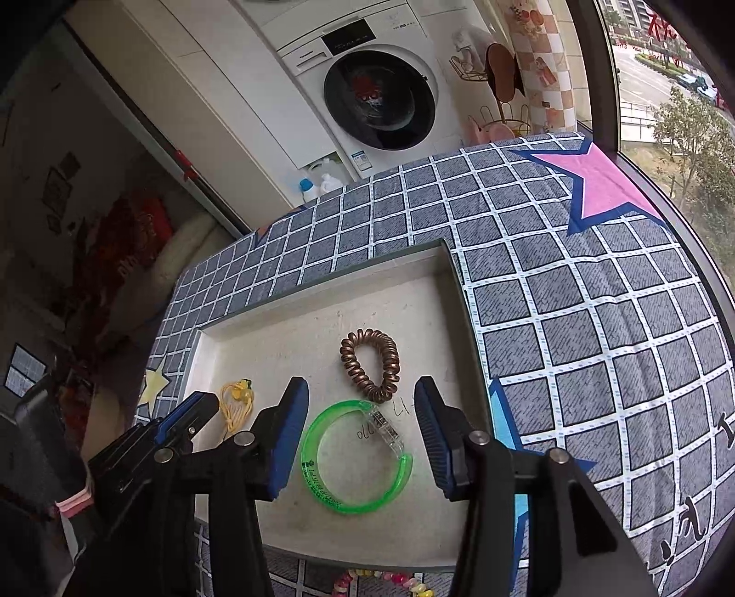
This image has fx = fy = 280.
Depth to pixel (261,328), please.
About 29.0 cm.
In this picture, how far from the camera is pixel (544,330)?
The depth is 16.1 cm.
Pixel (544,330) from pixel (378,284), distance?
~13.7 cm
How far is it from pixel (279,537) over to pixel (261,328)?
20.9 cm
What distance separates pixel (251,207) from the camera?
About 110.9 cm from the camera.
